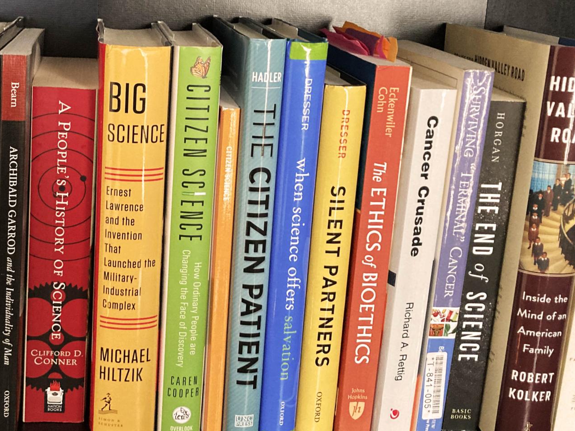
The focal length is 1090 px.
d(the barcode sticker at (433, 385), the red book spine at (58, 254)) ... 268 millimeters
the red book spine at (58, 254) width across ... 39 millimeters
the barcode sticker at (433, 385) width (real) ... 14 millimeters
the barcode sticker at (433, 385) observed depth ... 733 millimeters
depth of the red book spine at (58, 254) ... 705 millimeters
the barcode sticker at (433, 385) or the red book spine at (58, 254) larger ... The red book spine
